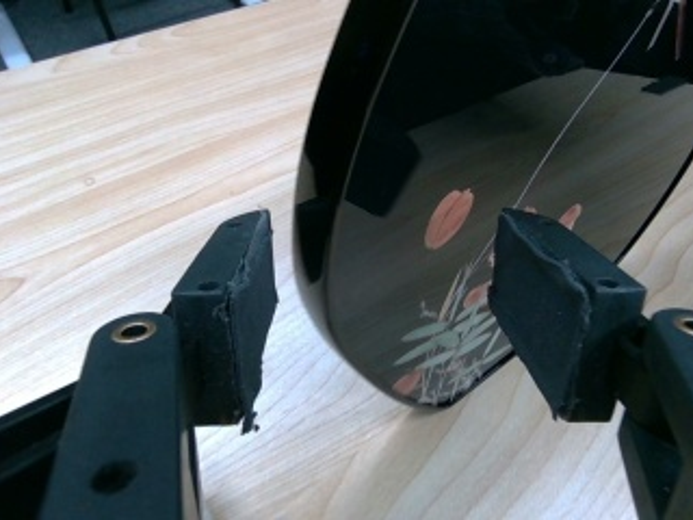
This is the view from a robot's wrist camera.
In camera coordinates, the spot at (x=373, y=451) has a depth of 19 cm.
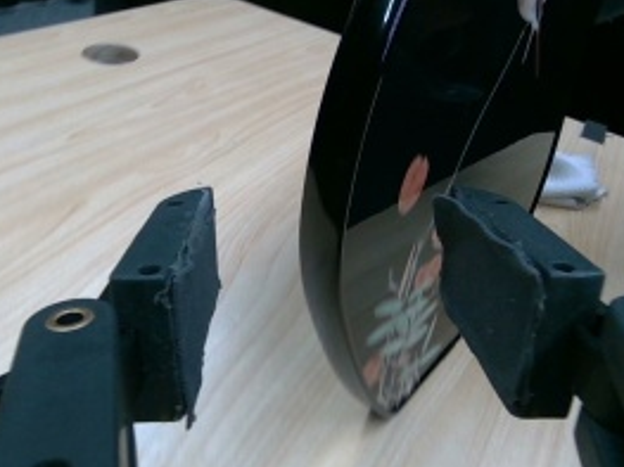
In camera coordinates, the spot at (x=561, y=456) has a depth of 22 cm.
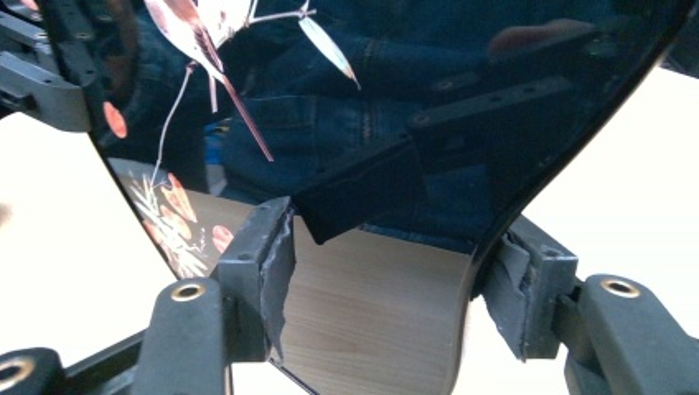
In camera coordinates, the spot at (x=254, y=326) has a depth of 7 cm.
